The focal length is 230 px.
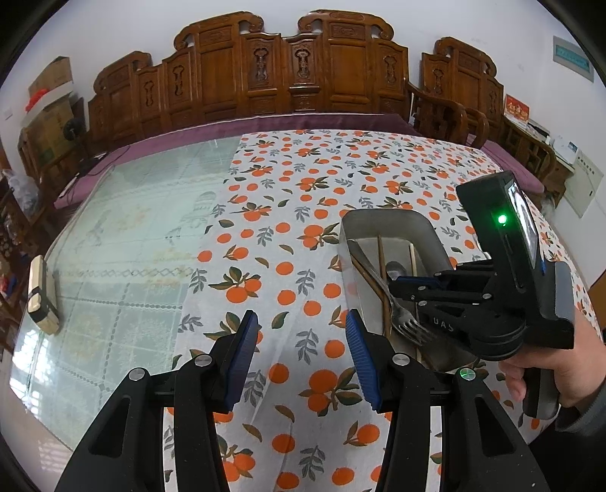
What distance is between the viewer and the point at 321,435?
0.561ft

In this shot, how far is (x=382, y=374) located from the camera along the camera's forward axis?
75 millimetres

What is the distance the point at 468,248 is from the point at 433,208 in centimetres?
10.1

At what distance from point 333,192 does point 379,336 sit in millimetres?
336

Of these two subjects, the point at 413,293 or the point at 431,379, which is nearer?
the point at 431,379

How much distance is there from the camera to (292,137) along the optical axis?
565mm

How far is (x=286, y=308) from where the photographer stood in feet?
0.855

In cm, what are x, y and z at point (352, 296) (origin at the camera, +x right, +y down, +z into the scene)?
(5.4, 4.3, 24.7)

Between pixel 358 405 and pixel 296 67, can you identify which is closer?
pixel 358 405

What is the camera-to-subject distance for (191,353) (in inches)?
8.77

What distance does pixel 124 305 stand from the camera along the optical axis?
26.4cm

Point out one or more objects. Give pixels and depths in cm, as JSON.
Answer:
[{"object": "orange-print tablecloth", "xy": [288, 242], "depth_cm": 32.4}]

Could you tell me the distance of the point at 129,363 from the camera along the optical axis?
0.210 meters

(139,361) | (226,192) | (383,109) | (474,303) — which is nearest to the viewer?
(474,303)

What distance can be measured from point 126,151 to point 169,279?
129.5 centimetres

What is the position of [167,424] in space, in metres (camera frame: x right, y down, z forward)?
(-0.141, 0.175, 0.166)

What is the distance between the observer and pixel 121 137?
104.3 centimetres

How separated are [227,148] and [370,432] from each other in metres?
0.643
